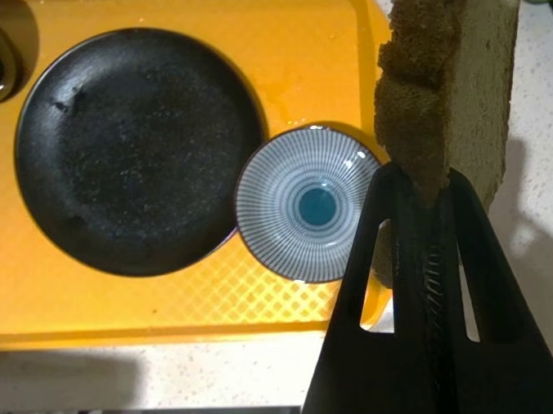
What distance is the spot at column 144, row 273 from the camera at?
The depth is 46.3 centimetres.
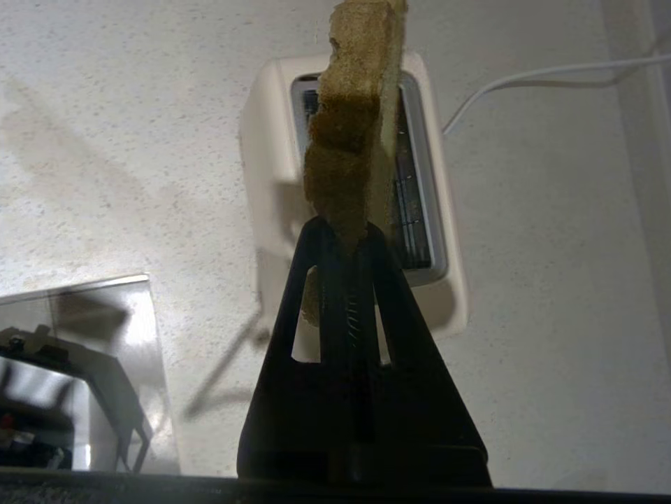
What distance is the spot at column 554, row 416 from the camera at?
The depth is 54.0 centimetres.
